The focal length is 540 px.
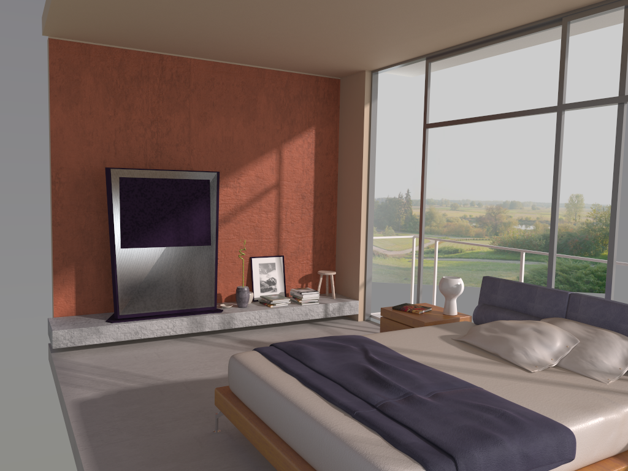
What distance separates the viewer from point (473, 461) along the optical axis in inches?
89.7

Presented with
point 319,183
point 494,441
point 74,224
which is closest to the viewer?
point 494,441

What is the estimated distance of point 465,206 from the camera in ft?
75.6

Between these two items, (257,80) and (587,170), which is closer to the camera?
(257,80)

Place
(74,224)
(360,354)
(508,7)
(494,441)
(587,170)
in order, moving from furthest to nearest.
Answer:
(587,170), (74,224), (508,7), (360,354), (494,441)

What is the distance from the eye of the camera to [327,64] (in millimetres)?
6464

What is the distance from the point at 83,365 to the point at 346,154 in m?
4.02

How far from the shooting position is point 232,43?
560cm

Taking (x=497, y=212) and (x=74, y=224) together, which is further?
(x=497, y=212)

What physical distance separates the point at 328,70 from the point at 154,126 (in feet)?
7.38

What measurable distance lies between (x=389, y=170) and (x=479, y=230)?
180 inches

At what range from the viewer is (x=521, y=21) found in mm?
4678

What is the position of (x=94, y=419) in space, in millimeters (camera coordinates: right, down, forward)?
(-1573, 1318, 3903)

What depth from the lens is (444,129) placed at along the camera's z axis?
75.2 feet

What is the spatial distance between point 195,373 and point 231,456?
1.60 meters

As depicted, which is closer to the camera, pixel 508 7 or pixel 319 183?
pixel 508 7

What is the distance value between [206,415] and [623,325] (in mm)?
2977

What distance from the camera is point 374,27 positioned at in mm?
4966

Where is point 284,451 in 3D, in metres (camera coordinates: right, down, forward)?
(-0.15, 1.13, 2.84)

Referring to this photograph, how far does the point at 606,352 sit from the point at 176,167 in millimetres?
4684

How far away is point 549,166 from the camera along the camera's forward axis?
22.3 meters

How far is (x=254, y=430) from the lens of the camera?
123 inches

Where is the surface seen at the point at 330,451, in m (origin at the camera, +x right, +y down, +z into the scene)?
(0.07, 0.99, 2.48)
